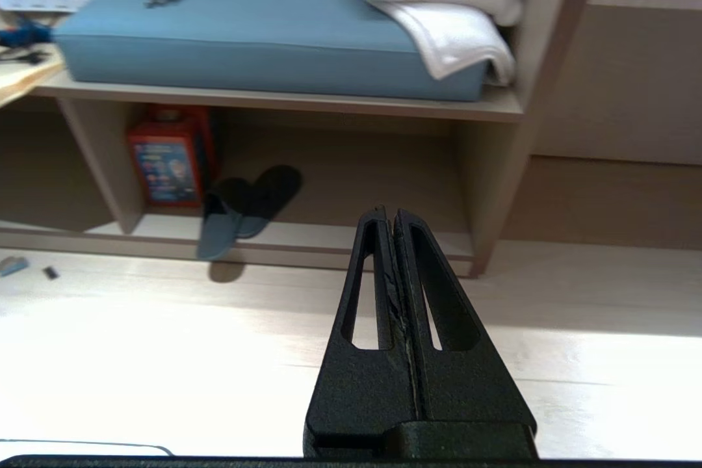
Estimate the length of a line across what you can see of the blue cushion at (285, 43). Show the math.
Physical size ≈ 59.4 cm
Opposite edges: (55, 32), (417, 50)
Size in pixels = sqrt((417 - 55)^2 + (50 - 32)^2) = 362 px
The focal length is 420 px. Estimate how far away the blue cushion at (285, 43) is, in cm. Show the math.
Distance from the camera = focal length * physical size / size in pixels = 420 * 59.4 / 362 = 68.9 cm
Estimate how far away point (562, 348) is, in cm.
88.9
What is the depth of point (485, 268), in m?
0.98
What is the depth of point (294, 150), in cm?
121.9
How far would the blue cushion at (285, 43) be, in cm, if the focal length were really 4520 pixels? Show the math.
Distance from the camera = focal length * physical size / size in pixels = 4520 * 59.4 / 362 = 741.7 cm
